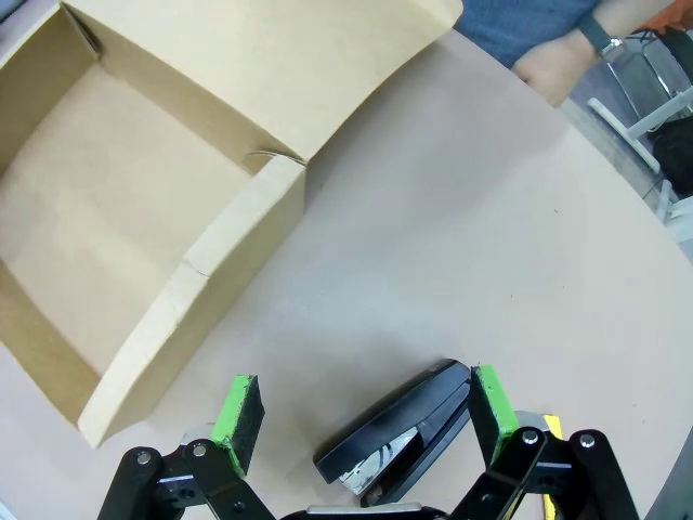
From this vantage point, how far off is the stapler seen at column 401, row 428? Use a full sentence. From the viewpoint of this photo, the stapler seen at column 401, row 428 is 23.2 cm away.
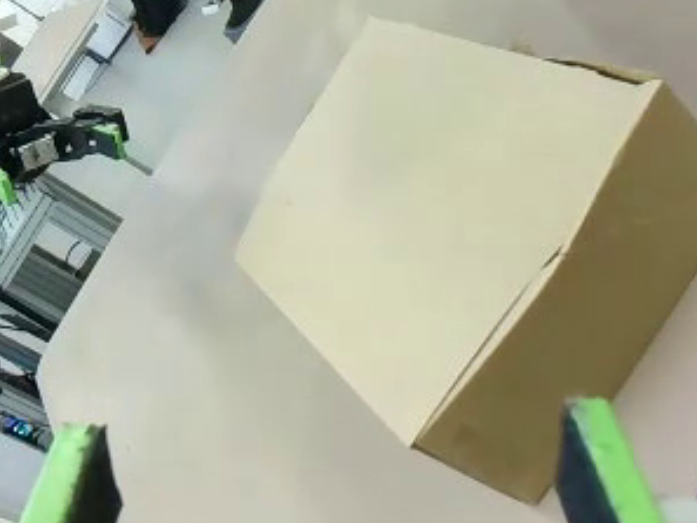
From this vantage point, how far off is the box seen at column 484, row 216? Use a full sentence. From the viewpoint of this photo, the box seen at column 484, row 216 is 37.6 cm away.
